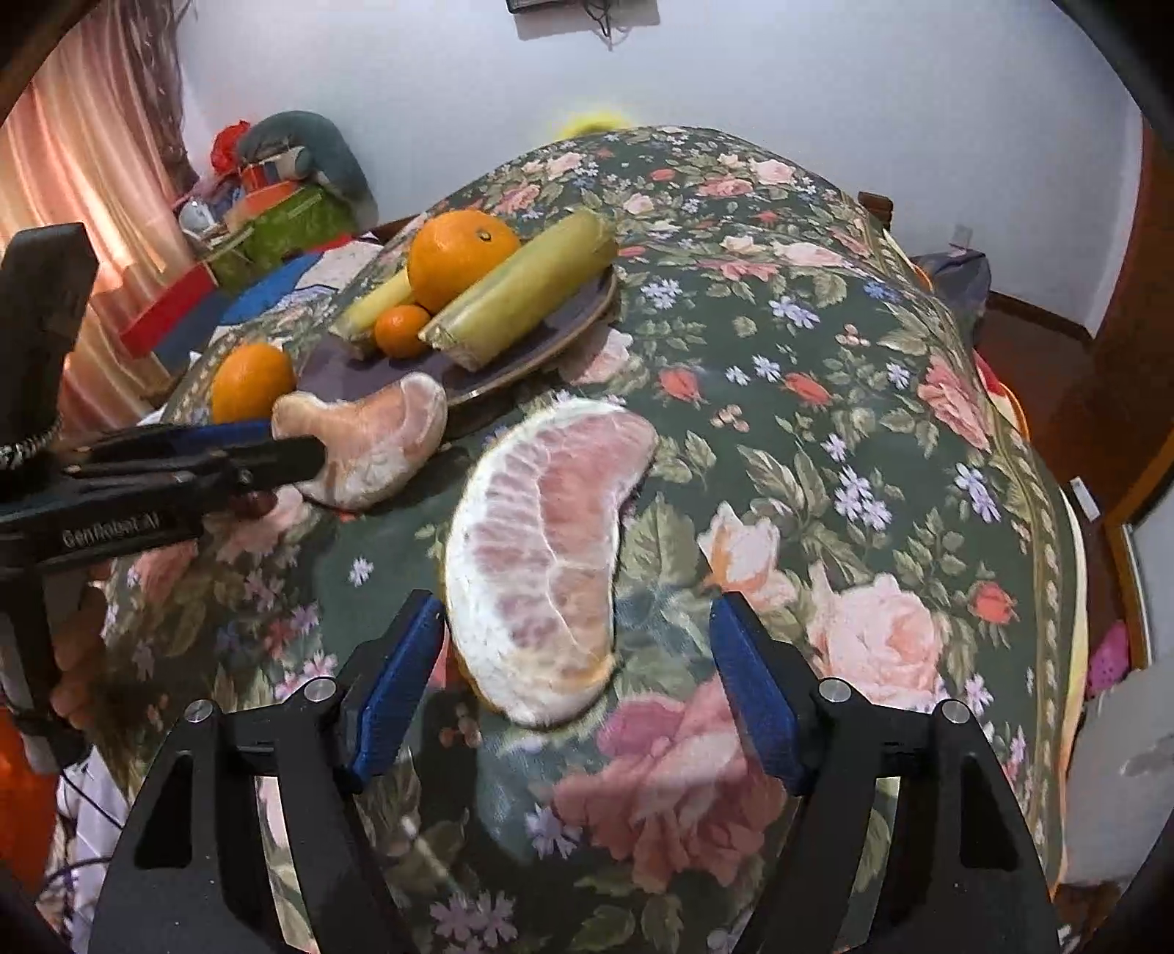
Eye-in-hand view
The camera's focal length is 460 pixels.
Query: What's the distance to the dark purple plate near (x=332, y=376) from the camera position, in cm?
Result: roughly 24.3 centimeters
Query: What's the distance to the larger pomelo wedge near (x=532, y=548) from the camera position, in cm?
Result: roughly 12.4 centimeters
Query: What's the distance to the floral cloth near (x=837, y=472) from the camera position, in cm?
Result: roughly 15.8 centimeters
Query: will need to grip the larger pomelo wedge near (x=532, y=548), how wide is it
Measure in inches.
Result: roughly 1.9 inches
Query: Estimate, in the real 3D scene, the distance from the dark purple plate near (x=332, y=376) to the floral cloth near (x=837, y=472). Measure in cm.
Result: roughly 27.3 centimeters
